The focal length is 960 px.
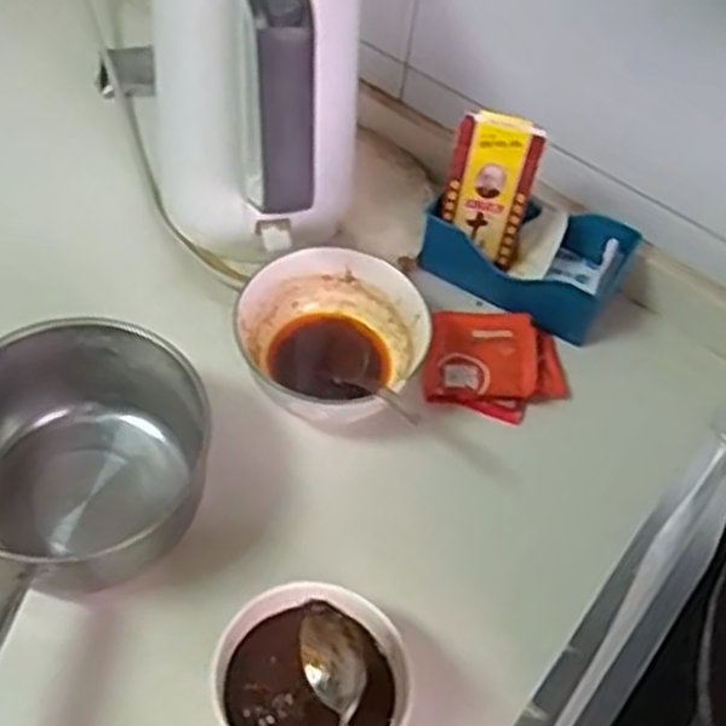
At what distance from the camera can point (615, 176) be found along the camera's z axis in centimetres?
69.9

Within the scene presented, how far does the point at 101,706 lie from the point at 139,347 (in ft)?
0.680

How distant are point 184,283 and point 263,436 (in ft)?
0.557

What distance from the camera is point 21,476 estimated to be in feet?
1.987

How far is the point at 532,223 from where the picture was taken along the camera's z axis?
0.724 meters

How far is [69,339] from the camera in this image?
22.68 inches

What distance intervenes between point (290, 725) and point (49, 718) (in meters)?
0.132

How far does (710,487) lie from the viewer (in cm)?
64.0

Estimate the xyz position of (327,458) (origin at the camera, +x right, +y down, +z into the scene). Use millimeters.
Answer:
(-22, 60, 606)

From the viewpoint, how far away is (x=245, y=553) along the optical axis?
585 millimetres

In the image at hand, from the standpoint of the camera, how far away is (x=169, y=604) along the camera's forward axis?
56.4cm

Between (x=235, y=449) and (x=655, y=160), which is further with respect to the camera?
(x=655, y=160)

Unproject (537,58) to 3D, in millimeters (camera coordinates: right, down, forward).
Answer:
(125, -218, 685)

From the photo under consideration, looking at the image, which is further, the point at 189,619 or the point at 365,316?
the point at 365,316

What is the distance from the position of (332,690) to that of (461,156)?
1.168 feet

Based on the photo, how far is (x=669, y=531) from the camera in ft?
2.023

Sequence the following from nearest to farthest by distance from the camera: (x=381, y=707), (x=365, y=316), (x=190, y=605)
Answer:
1. (x=381, y=707)
2. (x=190, y=605)
3. (x=365, y=316)

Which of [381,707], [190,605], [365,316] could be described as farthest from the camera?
[365,316]

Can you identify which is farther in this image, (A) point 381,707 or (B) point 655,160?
(B) point 655,160

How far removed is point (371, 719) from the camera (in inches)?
20.21

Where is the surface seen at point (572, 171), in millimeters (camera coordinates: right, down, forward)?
(153, -140, 703)

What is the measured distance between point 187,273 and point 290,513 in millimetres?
215

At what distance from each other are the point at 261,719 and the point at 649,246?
42.5 centimetres
